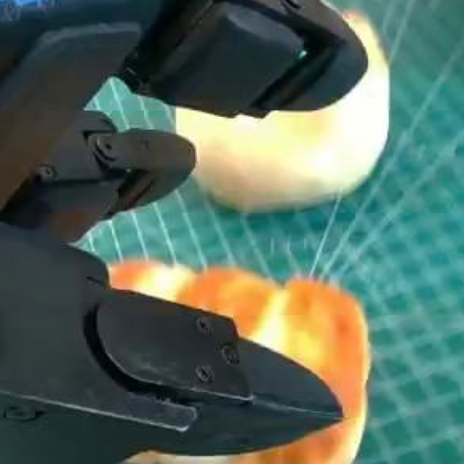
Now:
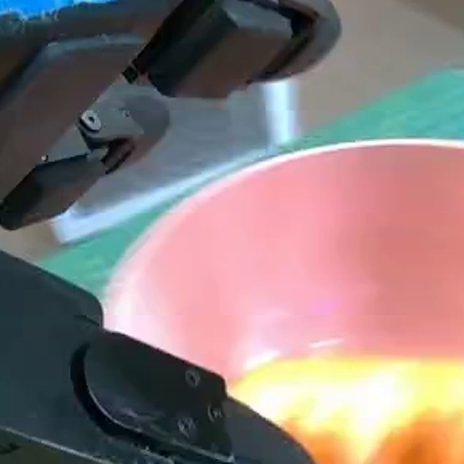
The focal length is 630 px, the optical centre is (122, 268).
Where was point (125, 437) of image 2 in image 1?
on the gripper
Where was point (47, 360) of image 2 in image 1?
on the gripper
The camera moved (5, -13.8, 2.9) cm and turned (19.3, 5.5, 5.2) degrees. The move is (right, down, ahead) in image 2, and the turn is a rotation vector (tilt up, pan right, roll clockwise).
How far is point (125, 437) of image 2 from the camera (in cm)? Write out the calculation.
Same point in image 1: it moves with the camera, so can't triangulate
Estimated depth ~ 8.1 cm
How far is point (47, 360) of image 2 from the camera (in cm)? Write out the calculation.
Same point in image 1: it moves with the camera, so can't triangulate
Estimated depth ~ 7.8 cm
